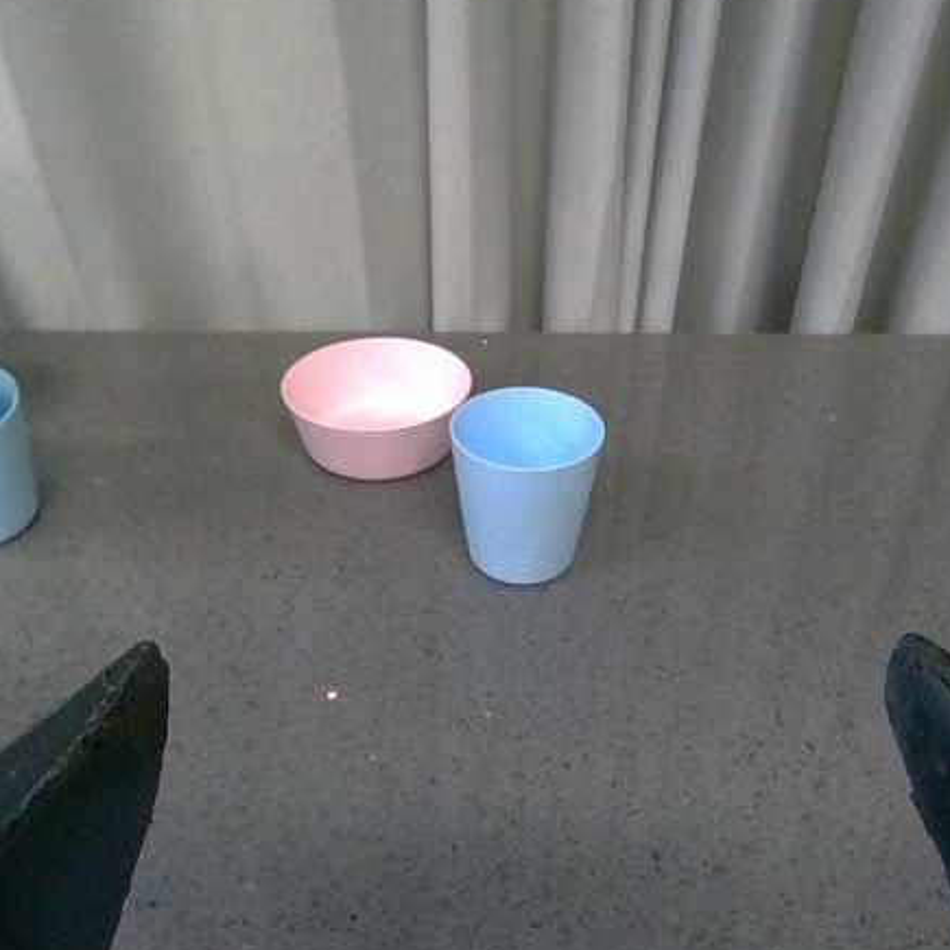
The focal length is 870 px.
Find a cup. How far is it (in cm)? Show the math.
Pixel: (527, 444)
Opposite edges: (527, 387), (527, 584)
Apparent size = 584 - 387 = 197 px
True size ~ 10.5 cm
Distance = focal length * true size / apparent size = 870 * 10.5 / 197 = 46.4 cm
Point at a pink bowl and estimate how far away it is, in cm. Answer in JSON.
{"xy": [372, 400], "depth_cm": 61.0}
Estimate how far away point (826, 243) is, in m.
0.680
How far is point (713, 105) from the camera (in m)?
0.626
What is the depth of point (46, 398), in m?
0.631
